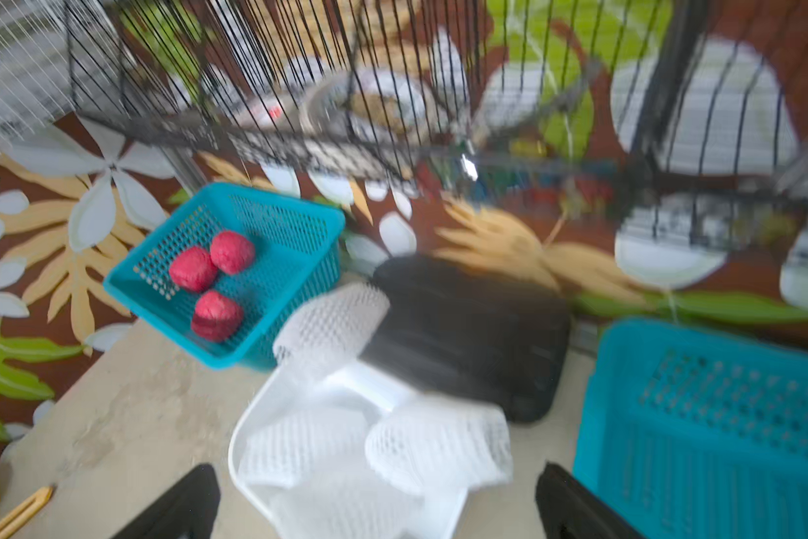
The horizontal offset in the image from the tool tip to the white plastic tray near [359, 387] is 0.02 m left.
Projected onto the approach axis, the distance from the fingertips to the white plastic tray comes to 0.26 m.
Lining my fingers up with the black case near [470, 336] takes a sideways move of 0.10 m right.
The image puts the black case near [470, 336] at a depth of 0.36 m.
